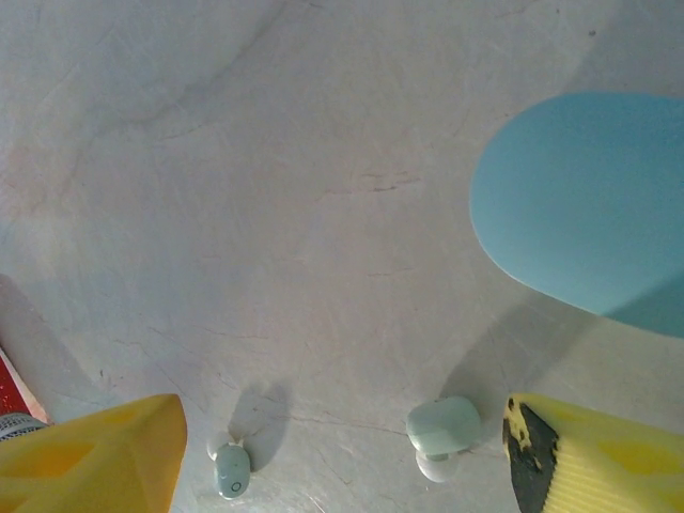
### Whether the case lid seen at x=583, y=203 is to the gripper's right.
Yes

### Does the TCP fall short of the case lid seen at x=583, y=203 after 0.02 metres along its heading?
No

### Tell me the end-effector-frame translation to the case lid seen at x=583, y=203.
0.045 metres to the right; 0.047 metres up; 0.008 metres forward

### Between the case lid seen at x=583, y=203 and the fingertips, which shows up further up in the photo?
The case lid seen at x=583, y=203

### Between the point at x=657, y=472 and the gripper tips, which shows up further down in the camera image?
The point at x=657, y=472

